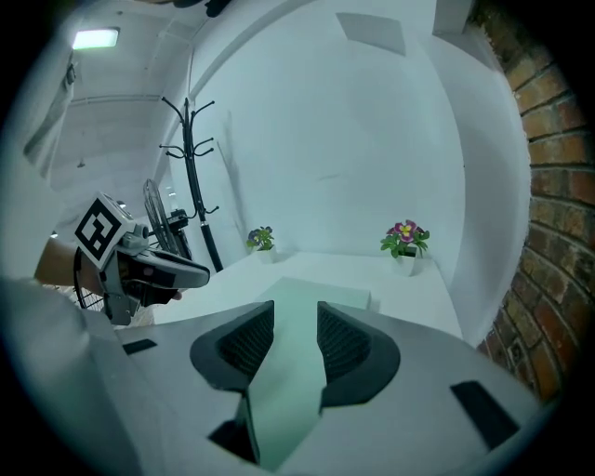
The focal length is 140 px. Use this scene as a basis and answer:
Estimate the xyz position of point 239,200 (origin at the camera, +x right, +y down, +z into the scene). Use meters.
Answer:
(-0.344, -0.204, 0.799)

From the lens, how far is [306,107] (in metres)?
0.439

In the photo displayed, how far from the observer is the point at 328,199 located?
20.41 inches

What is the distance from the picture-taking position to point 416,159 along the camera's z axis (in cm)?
31.9

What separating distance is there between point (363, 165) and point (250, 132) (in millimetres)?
579

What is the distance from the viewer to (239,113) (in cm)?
60.7

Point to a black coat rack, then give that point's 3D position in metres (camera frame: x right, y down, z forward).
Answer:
(191, 167), at (-0.566, -0.357, 0.607)

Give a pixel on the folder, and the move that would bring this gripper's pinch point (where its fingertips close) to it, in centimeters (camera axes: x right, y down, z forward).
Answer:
(306, 298), offset (2.9, 9.1, 18.8)

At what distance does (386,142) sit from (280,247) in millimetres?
638

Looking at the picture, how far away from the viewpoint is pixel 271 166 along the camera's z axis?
60.9cm

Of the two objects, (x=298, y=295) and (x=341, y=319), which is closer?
(x=341, y=319)

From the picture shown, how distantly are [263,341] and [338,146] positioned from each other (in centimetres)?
55.0

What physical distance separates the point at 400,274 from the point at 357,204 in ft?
0.872

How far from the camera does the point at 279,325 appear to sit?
0.762 ft

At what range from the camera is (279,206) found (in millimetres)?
655

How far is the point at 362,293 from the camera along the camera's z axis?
0.268 m

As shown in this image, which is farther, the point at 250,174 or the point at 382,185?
the point at 250,174

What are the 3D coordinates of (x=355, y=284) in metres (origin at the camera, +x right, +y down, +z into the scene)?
(0.163, 0.140, 0.358)

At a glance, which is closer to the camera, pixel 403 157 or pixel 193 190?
pixel 403 157
